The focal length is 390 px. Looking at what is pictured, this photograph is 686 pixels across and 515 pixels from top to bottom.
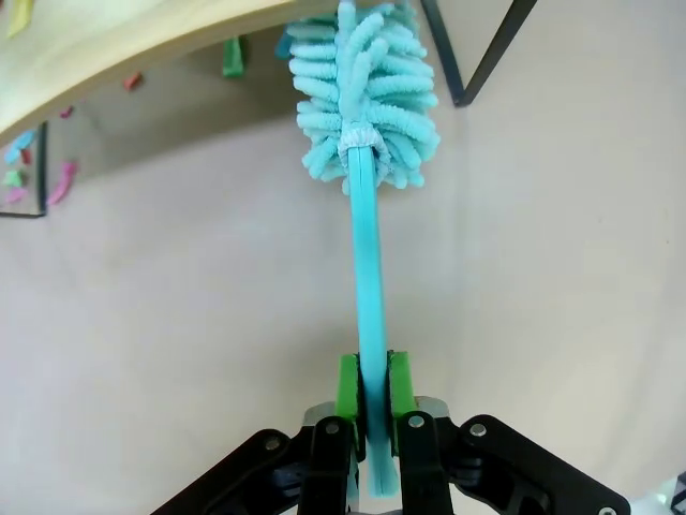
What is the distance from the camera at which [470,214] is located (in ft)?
0.902

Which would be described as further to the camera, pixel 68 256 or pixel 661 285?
pixel 68 256

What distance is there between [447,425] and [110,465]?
0.372m

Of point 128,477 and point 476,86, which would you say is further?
point 128,477

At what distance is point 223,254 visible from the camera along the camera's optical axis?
0.288m

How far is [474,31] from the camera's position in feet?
0.878

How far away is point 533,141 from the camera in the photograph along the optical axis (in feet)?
0.882

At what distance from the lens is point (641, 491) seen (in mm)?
274

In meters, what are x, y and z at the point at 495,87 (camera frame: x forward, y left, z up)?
(0.269, -0.115, 0.139)

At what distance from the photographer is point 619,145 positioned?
263 mm

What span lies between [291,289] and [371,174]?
0.171 meters

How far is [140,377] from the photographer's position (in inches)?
11.70

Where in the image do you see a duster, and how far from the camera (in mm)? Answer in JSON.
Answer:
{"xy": [364, 97], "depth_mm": 131}

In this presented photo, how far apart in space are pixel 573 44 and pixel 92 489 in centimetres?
65.2

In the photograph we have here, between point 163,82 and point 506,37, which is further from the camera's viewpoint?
point 163,82

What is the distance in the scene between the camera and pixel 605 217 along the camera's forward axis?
0.267m

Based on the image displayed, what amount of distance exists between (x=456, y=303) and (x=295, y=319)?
0.392 feet

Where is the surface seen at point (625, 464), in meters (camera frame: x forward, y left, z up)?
(0.274, -0.270, -0.195)
